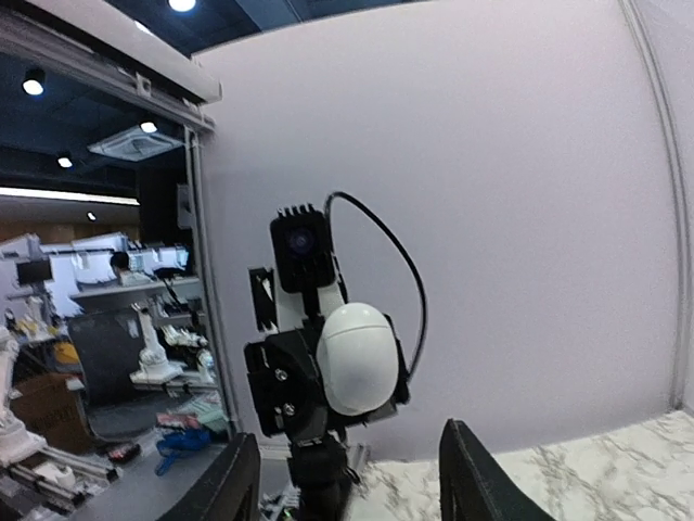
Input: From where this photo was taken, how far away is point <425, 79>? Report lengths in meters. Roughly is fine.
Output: about 0.66 m
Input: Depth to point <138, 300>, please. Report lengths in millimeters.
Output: about 880 mm
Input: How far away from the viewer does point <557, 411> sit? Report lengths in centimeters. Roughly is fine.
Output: about 64 cm
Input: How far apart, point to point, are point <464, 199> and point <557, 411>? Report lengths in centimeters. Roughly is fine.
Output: about 49 cm
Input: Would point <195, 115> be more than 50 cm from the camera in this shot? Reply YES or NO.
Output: YES
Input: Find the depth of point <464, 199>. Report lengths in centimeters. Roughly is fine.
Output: about 66 cm
